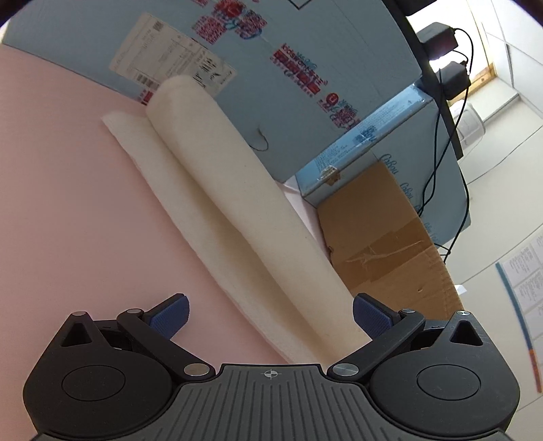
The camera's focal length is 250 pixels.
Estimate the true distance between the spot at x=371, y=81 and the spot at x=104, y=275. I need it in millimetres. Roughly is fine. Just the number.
343
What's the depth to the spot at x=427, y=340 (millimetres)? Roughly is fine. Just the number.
77
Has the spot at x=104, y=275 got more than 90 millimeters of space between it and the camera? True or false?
true
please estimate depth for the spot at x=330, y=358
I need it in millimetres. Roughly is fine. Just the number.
226
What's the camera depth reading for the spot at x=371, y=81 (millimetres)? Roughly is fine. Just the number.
262
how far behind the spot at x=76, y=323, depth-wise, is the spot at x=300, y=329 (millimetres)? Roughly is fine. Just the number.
158
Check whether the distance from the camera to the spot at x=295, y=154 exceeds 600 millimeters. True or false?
false
